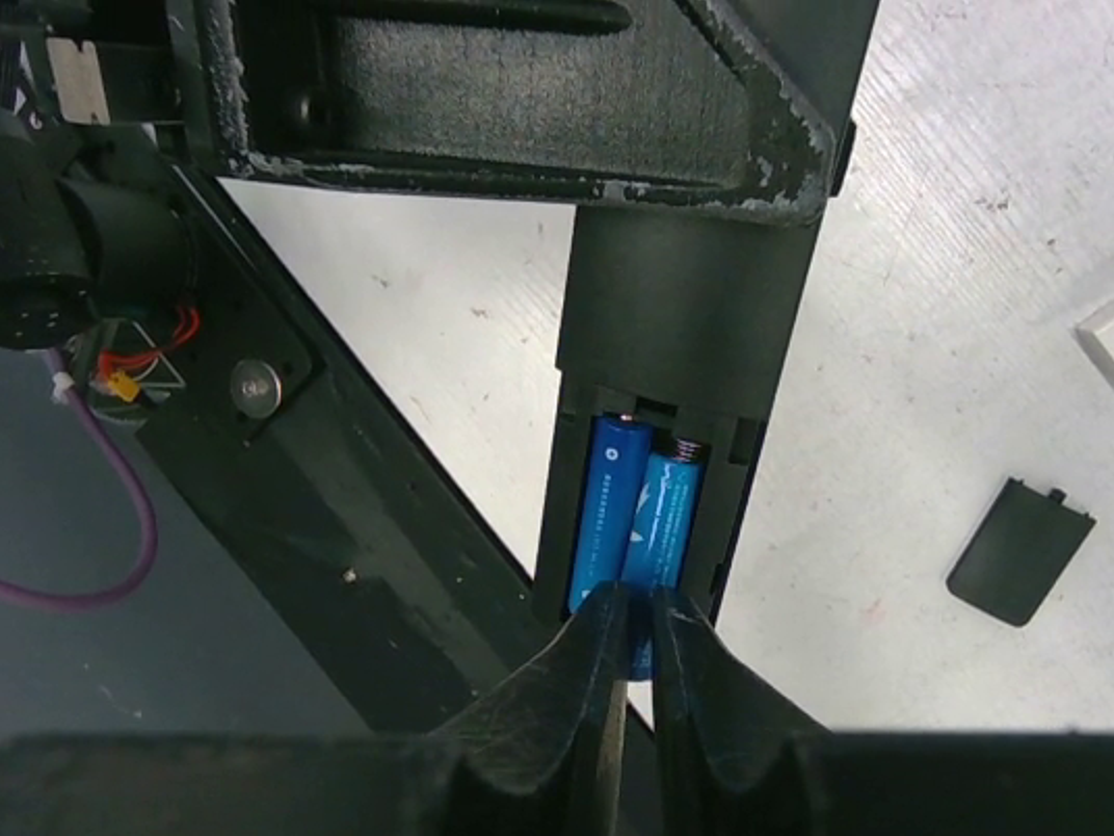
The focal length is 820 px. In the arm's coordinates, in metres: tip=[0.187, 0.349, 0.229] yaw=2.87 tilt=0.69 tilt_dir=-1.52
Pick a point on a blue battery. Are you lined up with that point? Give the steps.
Blue battery: at (622, 443)
Where the gripper would land if lowered vertically: (771, 431)
Gap right in the picture: about -0.003 m
Gap up in the picture: about 0.028 m
Picture right, in the arm's axes = (cos(yaw), sin(yaw)) = (cos(2.87), sin(2.87)) = (-0.963, 0.268)
Picture up, in the arm's axes = (-sin(yaw), cos(yaw)) = (-0.268, -0.963)
Move = gap right * picture right + gap up * picture up = -0.003 * (-0.963, 0.268) + 0.028 * (-0.268, -0.963) = (-0.005, -0.028) m
Goal = tip + move = (0.187, 0.349) + (-0.005, -0.028) = (0.182, 0.321) m
Length of the move = sqrt((-0.005)^2 + (-0.028)^2) = 0.028 m
Lined up (within 0.02 m)? 0.028 >= 0.02, so no
